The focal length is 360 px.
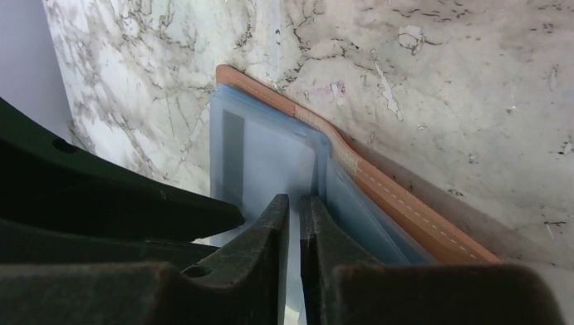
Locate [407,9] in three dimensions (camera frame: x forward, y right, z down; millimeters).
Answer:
(97, 34, -43)

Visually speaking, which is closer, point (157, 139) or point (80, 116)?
point (157, 139)

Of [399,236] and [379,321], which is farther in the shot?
[399,236]

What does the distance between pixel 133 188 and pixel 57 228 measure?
0.037 m

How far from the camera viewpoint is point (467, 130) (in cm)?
9.4

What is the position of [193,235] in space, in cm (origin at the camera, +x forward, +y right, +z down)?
(17.4, -4.4, 3.5)

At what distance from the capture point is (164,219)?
0.164m

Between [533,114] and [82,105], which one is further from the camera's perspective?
[82,105]

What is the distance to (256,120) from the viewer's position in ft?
0.513

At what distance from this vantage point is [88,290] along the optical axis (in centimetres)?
3.4

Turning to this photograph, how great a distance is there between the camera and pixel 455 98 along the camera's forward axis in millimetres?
94

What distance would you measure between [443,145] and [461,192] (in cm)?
1.4

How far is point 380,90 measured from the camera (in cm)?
11.2

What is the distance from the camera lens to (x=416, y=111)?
10.4cm

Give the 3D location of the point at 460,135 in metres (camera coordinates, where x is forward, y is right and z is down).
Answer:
(0.095, 0.048, -0.007)

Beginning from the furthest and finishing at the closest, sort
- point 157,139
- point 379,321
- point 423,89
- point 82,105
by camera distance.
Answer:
1. point 82,105
2. point 157,139
3. point 423,89
4. point 379,321

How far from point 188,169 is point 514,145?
0.218 metres

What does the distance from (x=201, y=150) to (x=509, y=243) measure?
185 millimetres

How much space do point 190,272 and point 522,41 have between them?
0.289ft

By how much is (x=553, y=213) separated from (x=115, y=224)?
159 millimetres

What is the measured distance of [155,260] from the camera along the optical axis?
0.134m

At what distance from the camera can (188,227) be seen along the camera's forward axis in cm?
17.0

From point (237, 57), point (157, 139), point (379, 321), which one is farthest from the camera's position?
point (157, 139)
